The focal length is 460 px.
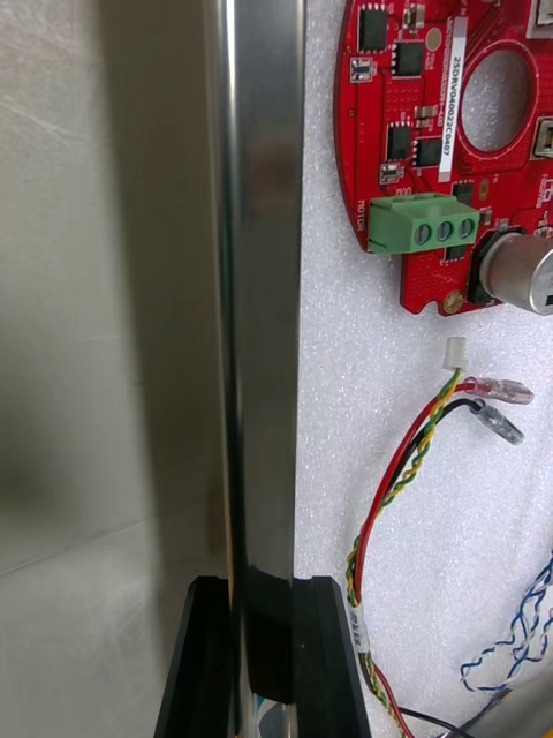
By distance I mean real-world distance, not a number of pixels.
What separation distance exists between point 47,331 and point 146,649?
80mm

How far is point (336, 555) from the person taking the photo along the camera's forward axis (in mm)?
136

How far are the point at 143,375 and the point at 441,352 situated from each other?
0.09 m

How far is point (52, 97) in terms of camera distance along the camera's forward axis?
0.214ft

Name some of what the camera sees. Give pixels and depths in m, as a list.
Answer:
- table (334,427): 0.118 m

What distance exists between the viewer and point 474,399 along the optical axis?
0.14 m

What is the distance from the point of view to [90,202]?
0.07 meters

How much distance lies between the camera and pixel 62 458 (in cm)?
8.2

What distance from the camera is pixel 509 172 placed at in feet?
0.34

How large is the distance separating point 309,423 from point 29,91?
0.278 ft

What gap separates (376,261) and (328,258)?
1.4cm

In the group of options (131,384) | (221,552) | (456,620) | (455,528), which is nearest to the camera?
(131,384)

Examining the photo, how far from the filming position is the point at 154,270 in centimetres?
8.2

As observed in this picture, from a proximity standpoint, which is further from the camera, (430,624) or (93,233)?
(430,624)

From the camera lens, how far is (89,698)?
10.2cm

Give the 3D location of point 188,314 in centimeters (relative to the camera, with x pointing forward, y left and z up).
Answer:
(8.8, 1.5, 1.1)

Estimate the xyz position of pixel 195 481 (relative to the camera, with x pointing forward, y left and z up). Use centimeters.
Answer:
(10.1, 1.6, -2.5)

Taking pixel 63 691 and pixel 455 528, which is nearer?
pixel 63 691
